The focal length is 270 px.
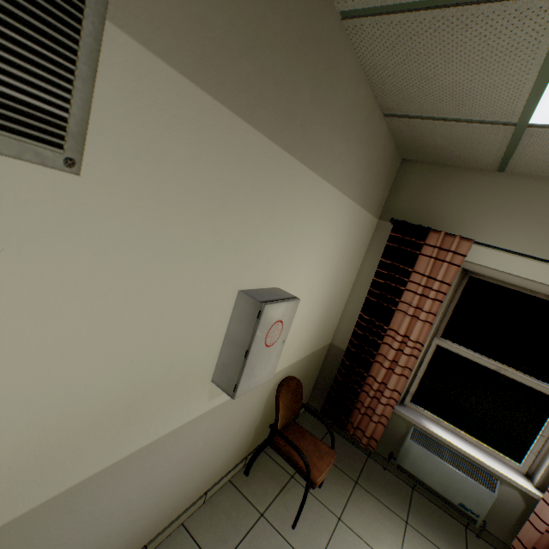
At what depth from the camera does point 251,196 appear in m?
1.33

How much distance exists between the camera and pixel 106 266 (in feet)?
2.96

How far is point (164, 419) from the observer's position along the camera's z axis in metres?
1.43

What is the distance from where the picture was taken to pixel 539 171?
2279 mm

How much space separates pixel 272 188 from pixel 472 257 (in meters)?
2.34

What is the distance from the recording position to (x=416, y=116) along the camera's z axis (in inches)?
81.4

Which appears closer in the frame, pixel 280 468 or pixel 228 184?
pixel 228 184

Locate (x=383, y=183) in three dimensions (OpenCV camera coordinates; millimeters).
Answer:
(1117, -941, 2826)

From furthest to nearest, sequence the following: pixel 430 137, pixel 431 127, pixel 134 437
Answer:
1. pixel 430 137
2. pixel 431 127
3. pixel 134 437

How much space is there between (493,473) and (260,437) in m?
2.24

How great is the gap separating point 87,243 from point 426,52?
5.87 feet

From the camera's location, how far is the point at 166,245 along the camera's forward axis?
1.05m

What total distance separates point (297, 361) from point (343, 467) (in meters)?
1.31

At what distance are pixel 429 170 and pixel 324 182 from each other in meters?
1.72

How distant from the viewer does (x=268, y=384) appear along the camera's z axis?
7.76 feet

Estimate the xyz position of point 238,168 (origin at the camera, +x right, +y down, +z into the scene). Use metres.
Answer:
(-0.16, -0.46, 1.20)

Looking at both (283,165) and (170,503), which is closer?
(283,165)

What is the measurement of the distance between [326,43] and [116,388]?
1.85m

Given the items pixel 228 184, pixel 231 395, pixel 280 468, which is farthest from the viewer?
pixel 280 468

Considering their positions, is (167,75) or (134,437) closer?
(167,75)

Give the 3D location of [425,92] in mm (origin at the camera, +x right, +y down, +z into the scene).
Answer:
(950, -1143, 1722)

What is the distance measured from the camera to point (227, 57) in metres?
0.97

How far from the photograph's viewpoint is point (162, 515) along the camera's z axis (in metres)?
1.77
